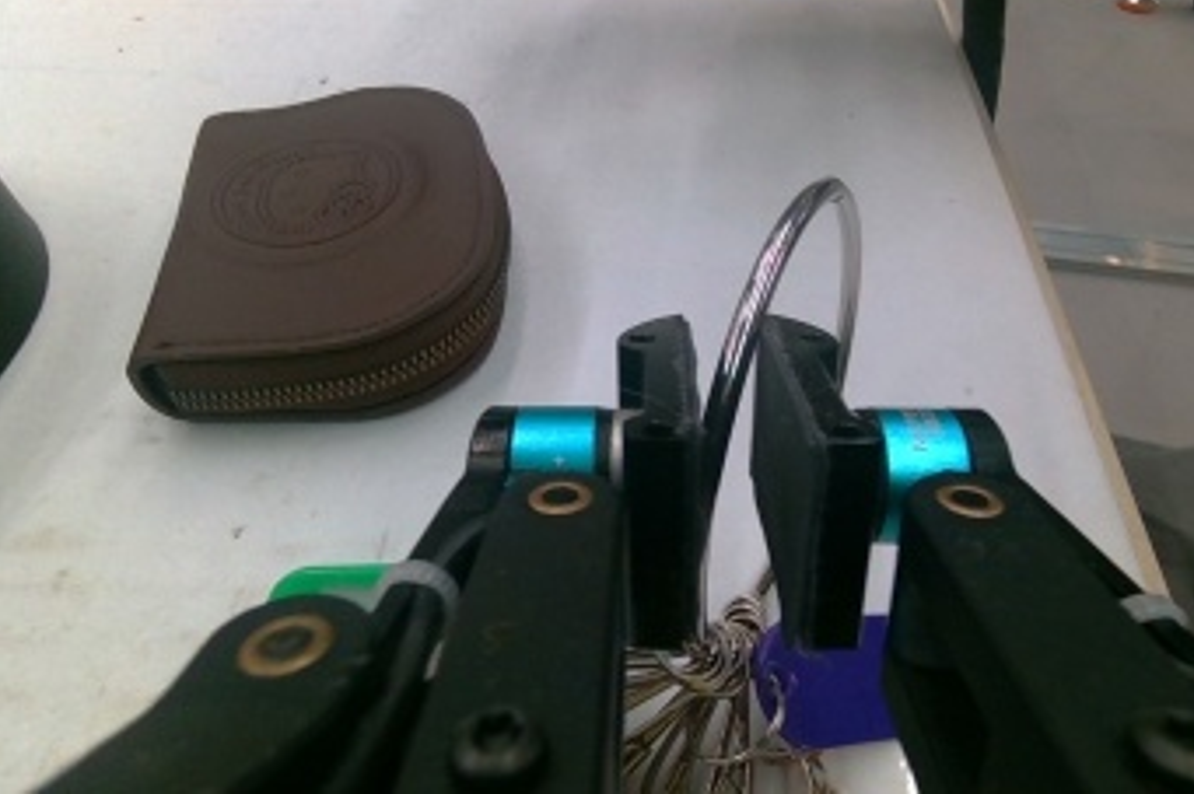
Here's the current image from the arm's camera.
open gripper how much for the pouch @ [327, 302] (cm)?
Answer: Around 8.3 cm.
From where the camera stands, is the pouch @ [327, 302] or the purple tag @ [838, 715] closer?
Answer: The purple tag.
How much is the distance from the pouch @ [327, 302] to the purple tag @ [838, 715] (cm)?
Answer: Around 13.7 cm.
